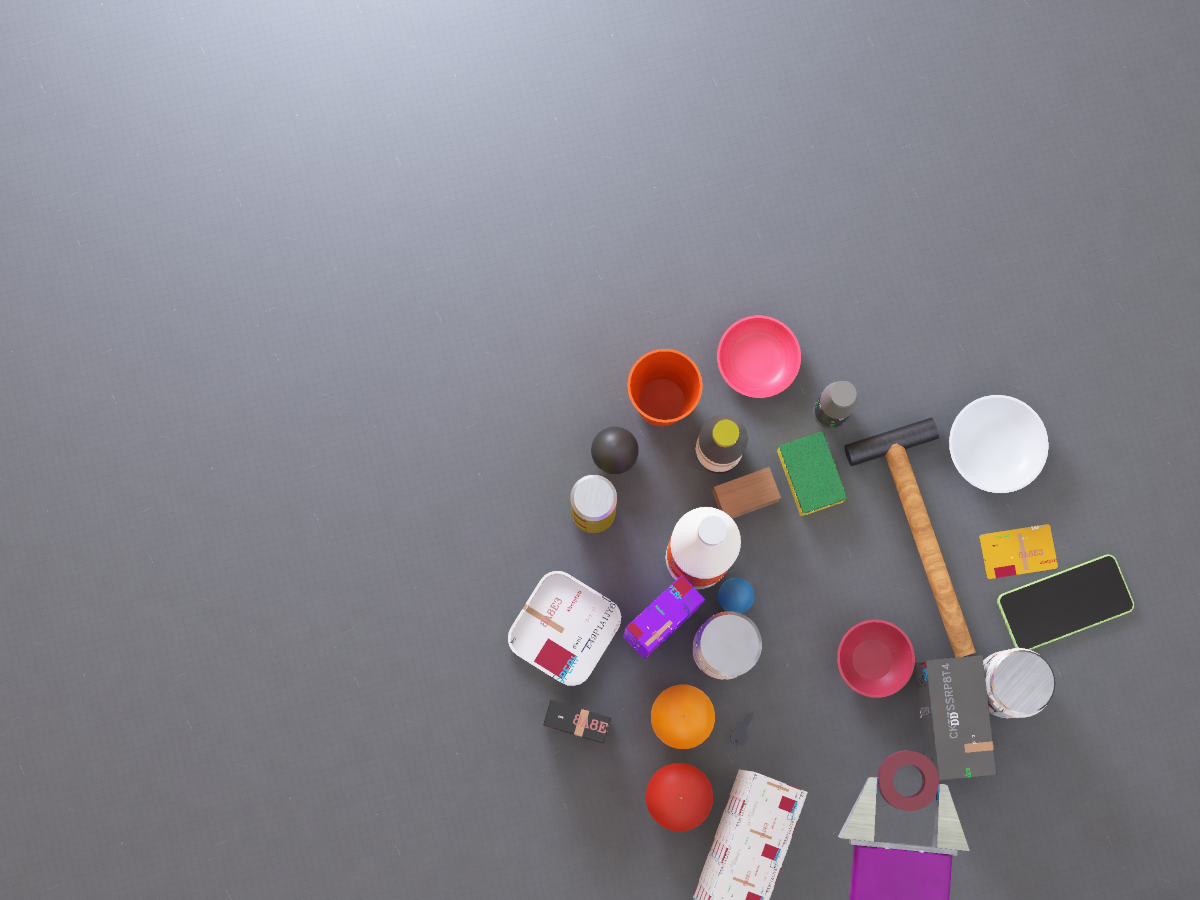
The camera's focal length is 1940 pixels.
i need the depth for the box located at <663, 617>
7.0 ft.

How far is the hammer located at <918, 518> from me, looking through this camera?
7.5 ft.

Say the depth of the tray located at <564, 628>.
7.5 ft.

